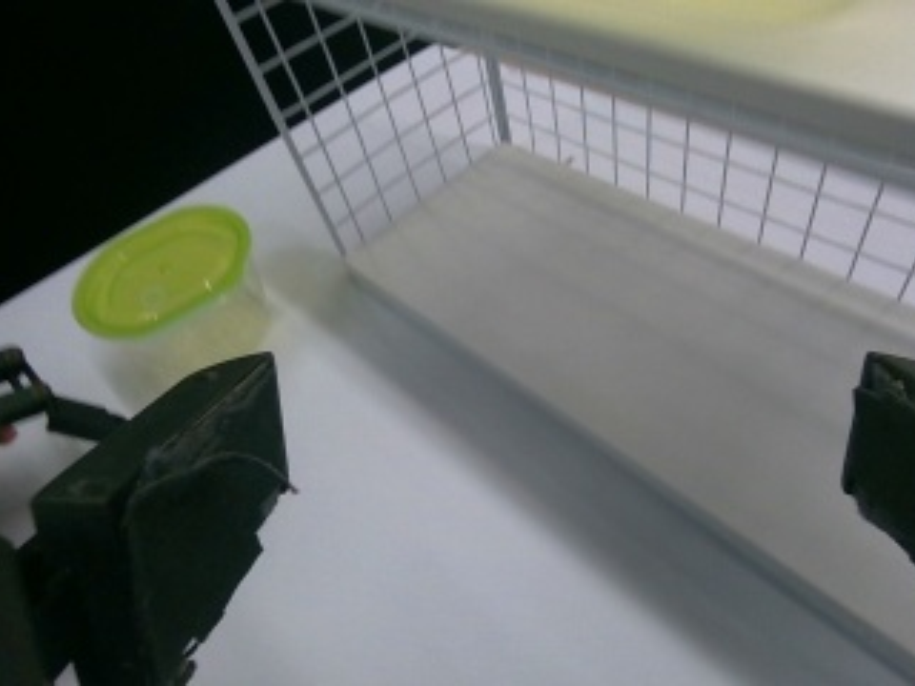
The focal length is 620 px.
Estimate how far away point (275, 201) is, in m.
0.484
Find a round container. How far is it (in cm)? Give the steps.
Location: (170, 292)
Edge pixels: (94, 336), (250, 263)
Apparent span = √((250 - 94)² + (336 - 263)²) = 172 px
Real span ≈ 8.8 cm
Depth = focal length · real span / apparent span = 620 · 8.8 / 172 = 31.7 cm
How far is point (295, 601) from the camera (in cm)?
28.0
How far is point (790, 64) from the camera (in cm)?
11.9
